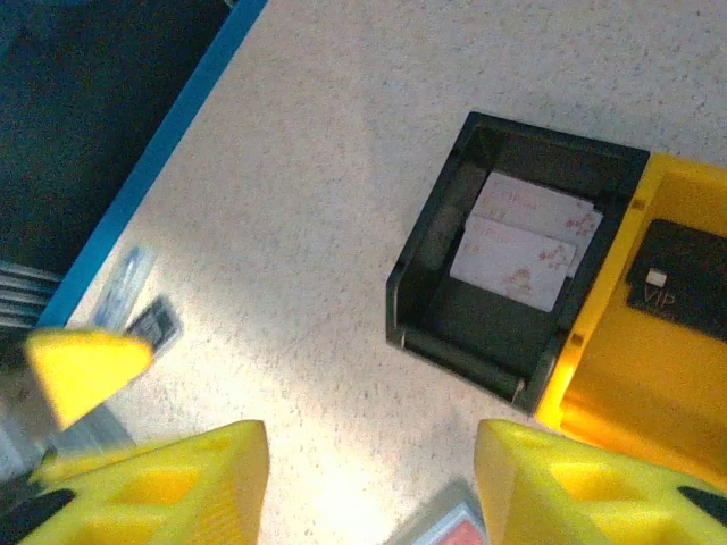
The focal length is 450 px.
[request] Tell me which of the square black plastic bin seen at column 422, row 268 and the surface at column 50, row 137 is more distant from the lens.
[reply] surface at column 50, row 137
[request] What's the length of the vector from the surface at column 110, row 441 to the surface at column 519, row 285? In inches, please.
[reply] 17.8
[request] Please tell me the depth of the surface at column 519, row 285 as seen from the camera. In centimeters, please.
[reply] 34.7
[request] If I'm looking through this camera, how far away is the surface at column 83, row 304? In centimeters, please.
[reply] 54.1
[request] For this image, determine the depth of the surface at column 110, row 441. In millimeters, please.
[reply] 478
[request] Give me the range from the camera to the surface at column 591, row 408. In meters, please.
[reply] 0.288
